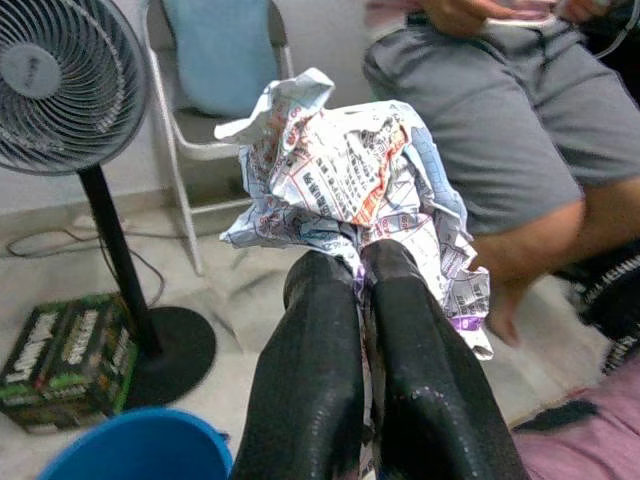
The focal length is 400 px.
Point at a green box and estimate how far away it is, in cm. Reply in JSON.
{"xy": [65, 379], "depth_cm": 74.3}
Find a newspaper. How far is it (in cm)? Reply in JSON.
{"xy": [341, 179], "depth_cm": 9.3}
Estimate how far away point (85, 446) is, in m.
0.577
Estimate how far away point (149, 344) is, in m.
0.905
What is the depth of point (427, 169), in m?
0.120
